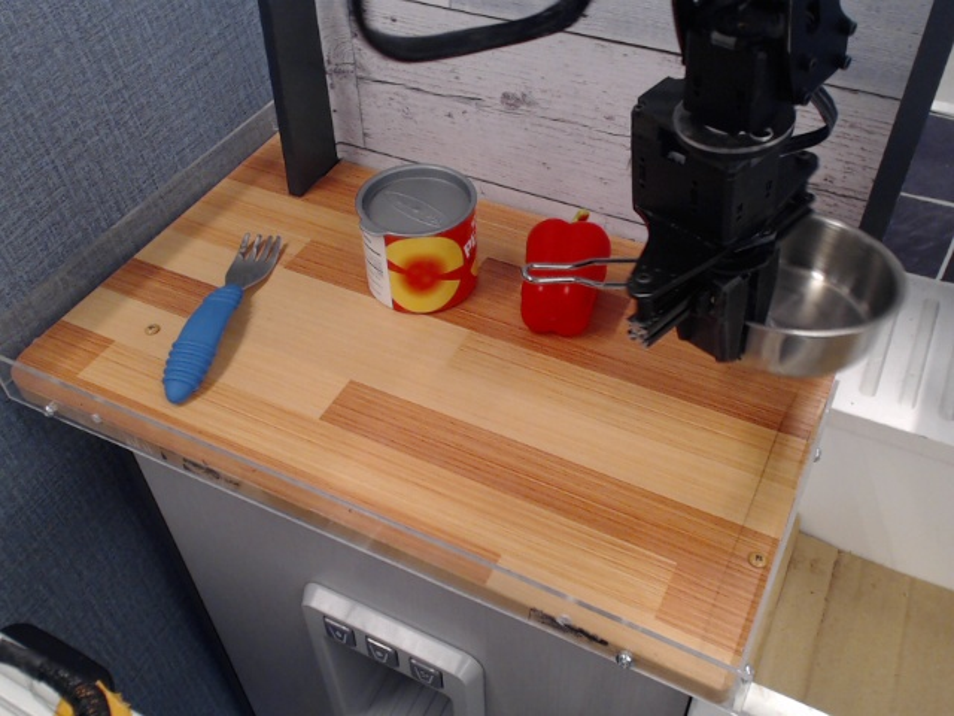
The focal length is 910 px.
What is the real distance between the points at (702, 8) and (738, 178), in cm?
5.8
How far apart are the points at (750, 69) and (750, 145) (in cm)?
2.6
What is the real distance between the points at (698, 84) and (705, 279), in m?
0.07
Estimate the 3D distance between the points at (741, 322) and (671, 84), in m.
0.11
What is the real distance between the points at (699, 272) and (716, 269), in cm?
0.7
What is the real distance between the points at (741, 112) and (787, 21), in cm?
3.6
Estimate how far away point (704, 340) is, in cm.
38.2
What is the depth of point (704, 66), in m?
0.30
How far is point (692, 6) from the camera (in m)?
0.30
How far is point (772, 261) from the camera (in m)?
0.36
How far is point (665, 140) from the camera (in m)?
0.33
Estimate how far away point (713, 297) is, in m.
0.35
